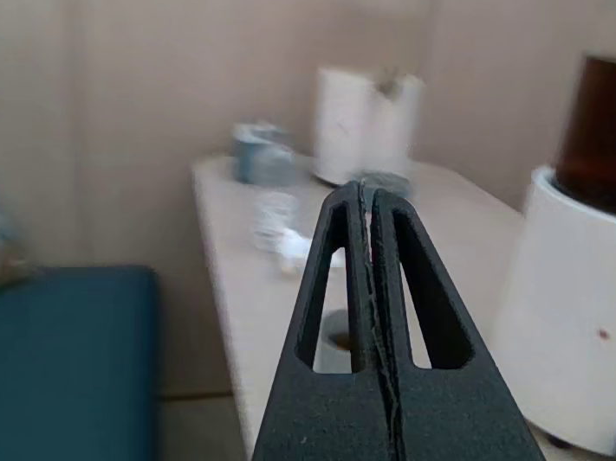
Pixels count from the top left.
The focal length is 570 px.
- Relative to the camera, is the surface at (x=90, y=79) nearer than the surface at (x=182, y=334)?
- Yep.
- Work out which of the surface at (x=606, y=303) and the surface at (x=476, y=91) is closer to the camera. Tell me briefly.
- Going with the surface at (x=606, y=303).
- How far is the surface at (x=411, y=17) from me, looking through this camera (meters)? Tell me briefly.
- Around 1.36 m.
- Work out how far the surface at (x=230, y=47) is from the camera's viewpoint. [meters] Tell me briefly.
- About 1.26 m from the camera.
- Is the surface at (x=323, y=168) less than 0.6 m away from where the picture was taken?
- Nope.
- If you measured straight from the surface at (x=323, y=168) to the surface at (x=411, y=17) with a ruler, what would you get (meters)? Tell me briefly.
- I get 0.47 m.
